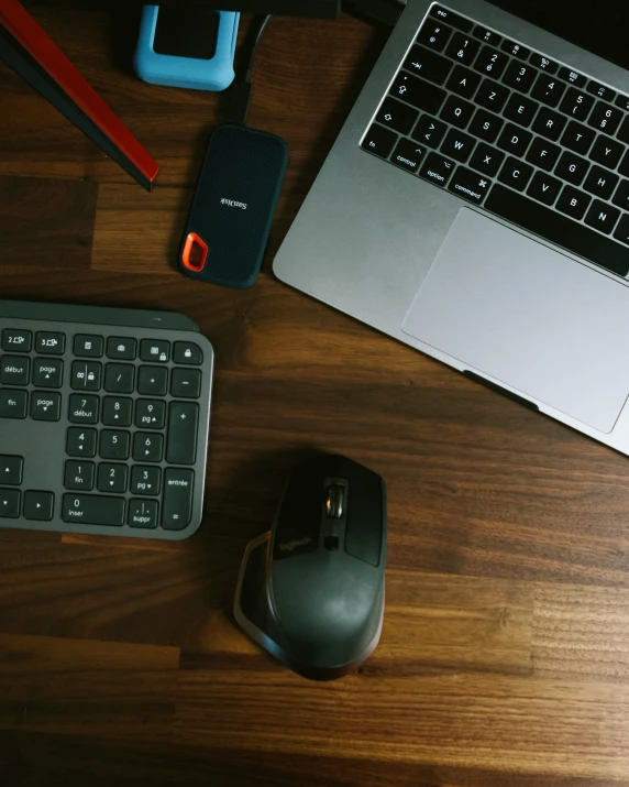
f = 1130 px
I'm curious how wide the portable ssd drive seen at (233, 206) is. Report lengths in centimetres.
Approx. 4.8 centimetres.
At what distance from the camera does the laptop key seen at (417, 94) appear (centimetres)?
Approx. 66.5 centimetres.
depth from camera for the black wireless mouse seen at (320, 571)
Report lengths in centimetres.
Approx. 60.3 centimetres.
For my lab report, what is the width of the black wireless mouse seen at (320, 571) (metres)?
Approx. 0.076 metres.
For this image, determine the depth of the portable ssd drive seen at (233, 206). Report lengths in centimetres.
Approx. 67.4 centimetres.
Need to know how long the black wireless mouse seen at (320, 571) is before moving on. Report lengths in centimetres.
Approx. 11.9 centimetres.
